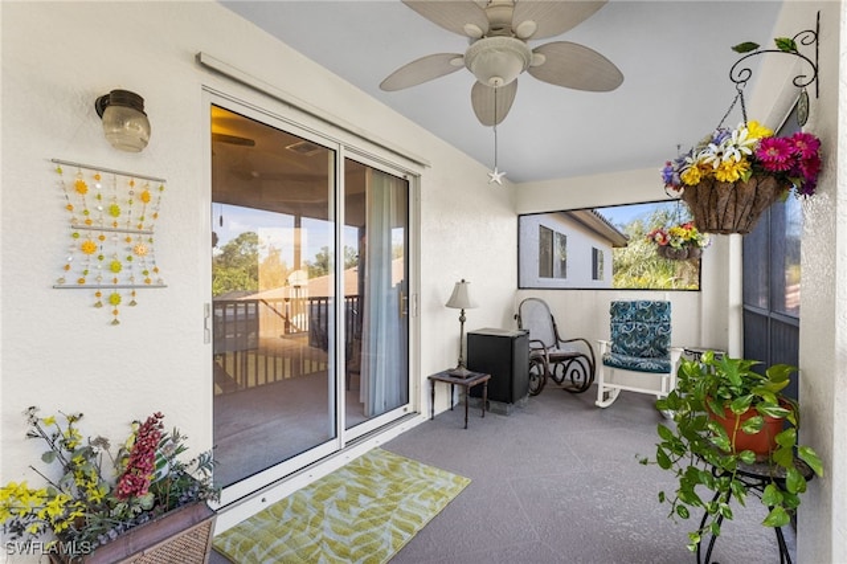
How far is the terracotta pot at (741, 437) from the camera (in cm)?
118.9
